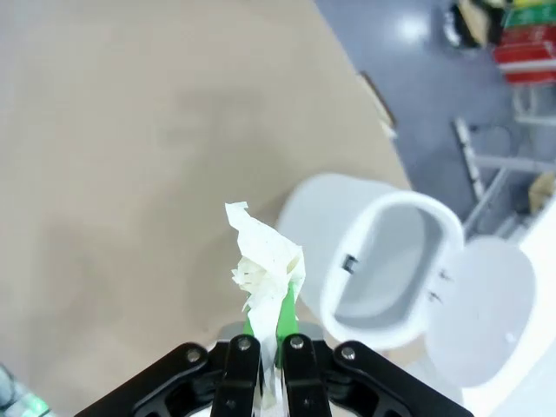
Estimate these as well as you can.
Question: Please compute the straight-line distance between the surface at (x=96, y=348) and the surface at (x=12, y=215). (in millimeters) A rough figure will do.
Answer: 186

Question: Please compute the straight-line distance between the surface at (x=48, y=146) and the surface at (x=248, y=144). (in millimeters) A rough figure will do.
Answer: 212

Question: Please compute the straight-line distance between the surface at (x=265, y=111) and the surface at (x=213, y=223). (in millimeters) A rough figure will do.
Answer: 127

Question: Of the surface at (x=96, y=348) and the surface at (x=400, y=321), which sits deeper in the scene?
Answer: surface at (x=96, y=348)

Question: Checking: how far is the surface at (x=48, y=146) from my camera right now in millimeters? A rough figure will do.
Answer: 255

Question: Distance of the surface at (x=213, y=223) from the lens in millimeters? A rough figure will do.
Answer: 321

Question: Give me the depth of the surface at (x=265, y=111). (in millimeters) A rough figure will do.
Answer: 309

